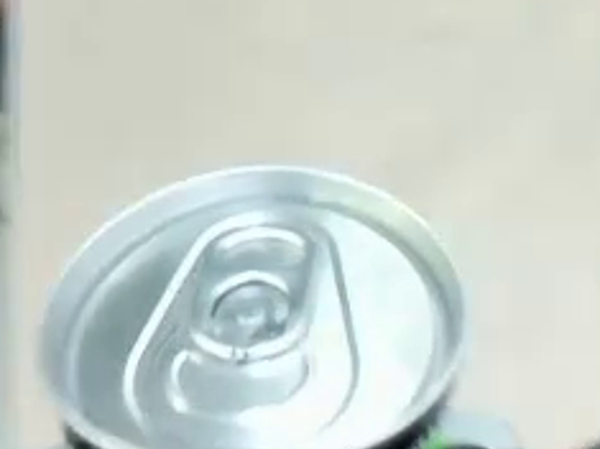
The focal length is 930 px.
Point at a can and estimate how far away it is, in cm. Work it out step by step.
Pixel: (254, 350)
Opposite edges: (44, 348), (460, 358)
Apparent size = sqrt((460 - 44)**2 + (358 - 348)**2) = 416 px
Real size ~ 5.0 cm
Depth = focal length * real size / apparent size = 930 * 5.0 / 416 = 11.2 cm
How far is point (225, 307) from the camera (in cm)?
11.3
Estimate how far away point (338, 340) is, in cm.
10.7
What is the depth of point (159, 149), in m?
0.392
